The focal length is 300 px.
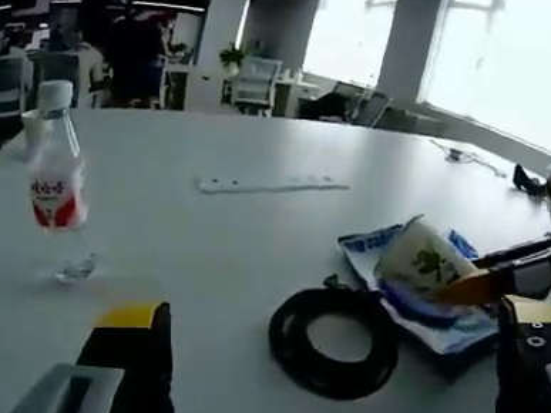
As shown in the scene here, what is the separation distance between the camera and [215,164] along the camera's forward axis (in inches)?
22.32

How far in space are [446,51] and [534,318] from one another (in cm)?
296.1

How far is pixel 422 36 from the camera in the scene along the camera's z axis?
235.3cm

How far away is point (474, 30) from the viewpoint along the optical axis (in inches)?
73.54

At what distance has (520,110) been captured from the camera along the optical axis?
1636 millimetres

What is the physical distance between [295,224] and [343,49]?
12.340ft

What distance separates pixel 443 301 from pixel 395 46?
3.280 meters

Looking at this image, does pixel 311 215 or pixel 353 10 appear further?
pixel 353 10

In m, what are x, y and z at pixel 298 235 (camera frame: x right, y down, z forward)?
(0.030, 0.038, 0.394)

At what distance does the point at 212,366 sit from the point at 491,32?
9.374ft

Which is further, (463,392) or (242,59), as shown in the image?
(242,59)

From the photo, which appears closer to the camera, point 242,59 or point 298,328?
point 298,328

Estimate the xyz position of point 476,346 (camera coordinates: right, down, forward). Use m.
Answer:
(0.177, 0.137, 0.211)

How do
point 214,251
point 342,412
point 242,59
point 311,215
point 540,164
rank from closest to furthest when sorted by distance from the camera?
point 342,412 → point 214,251 → point 311,215 → point 540,164 → point 242,59

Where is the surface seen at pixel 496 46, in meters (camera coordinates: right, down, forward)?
(1.787, -1.308, 1.719)

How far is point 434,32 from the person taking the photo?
2199 mm

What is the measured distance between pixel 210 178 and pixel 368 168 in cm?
40.5

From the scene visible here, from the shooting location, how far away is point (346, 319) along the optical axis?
26.6 centimetres

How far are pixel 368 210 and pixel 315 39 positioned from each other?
14.024 ft

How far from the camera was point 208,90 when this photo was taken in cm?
291.9

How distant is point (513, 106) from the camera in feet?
5.541

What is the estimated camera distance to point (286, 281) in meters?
0.310

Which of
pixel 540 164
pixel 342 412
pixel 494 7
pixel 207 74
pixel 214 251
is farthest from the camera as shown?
pixel 207 74
